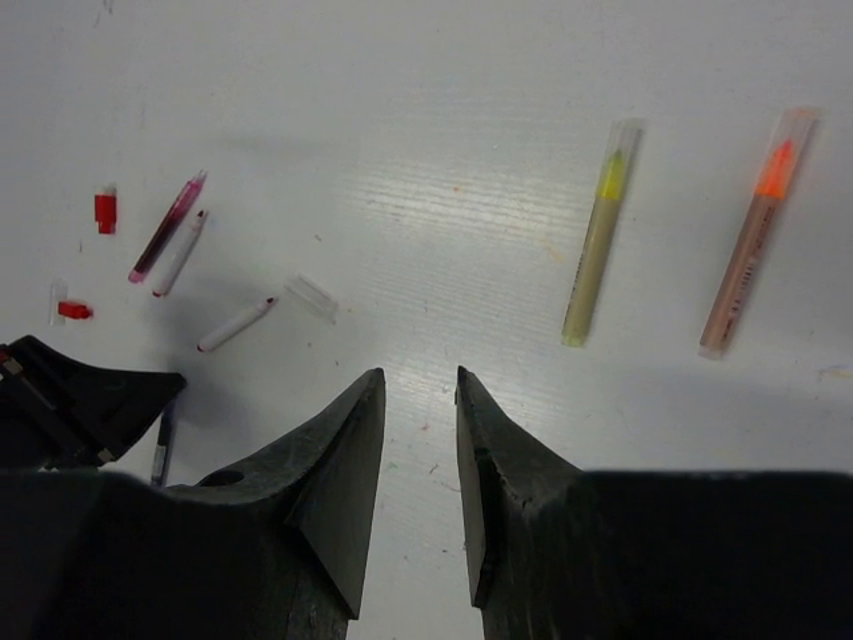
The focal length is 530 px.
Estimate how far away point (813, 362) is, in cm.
24.4
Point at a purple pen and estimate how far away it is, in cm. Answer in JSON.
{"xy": [188, 196], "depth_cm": 41.0}
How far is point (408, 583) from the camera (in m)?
0.35
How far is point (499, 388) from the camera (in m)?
0.32
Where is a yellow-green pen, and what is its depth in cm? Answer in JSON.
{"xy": [627, 130], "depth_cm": 27.1}
